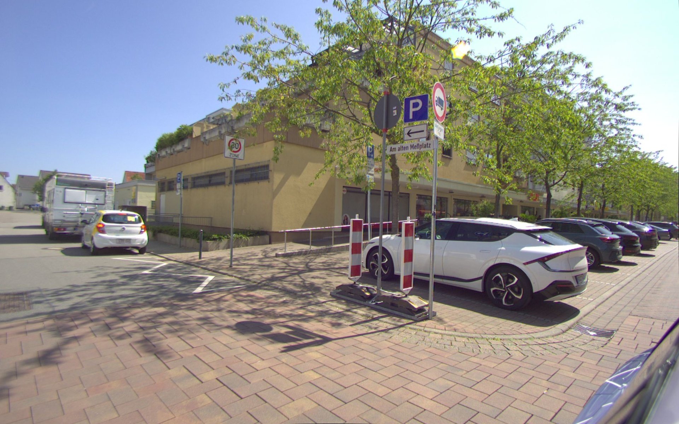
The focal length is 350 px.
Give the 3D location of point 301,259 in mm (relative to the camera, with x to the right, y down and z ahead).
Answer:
(-1072, 1582, 11192)

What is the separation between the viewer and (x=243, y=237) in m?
14.0

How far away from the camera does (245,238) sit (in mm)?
14036

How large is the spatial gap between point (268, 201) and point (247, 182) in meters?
2.14

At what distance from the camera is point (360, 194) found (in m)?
18.7

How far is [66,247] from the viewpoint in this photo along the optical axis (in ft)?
45.7

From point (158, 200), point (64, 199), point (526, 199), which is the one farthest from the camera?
point (526, 199)

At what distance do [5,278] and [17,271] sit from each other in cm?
87

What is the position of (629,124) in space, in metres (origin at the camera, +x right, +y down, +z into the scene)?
(16.79, -4.60, 20.02)

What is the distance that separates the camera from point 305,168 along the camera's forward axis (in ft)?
52.1

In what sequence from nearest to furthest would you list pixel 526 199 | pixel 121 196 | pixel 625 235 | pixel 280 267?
pixel 280 267, pixel 625 235, pixel 526 199, pixel 121 196

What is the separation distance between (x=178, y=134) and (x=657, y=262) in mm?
25019

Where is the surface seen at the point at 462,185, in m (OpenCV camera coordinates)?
(7.72, -1.32, 21.26)

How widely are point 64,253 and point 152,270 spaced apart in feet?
17.3

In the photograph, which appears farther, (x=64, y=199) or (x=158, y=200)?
(x=158, y=200)

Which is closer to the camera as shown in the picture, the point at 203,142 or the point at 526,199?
the point at 203,142

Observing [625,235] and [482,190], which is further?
[482,190]

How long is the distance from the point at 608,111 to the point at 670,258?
8007 millimetres

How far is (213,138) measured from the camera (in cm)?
1928

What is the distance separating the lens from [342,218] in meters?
17.7

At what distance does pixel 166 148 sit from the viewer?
24.9 m

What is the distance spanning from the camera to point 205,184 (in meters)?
19.9

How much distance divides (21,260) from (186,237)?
5.37m
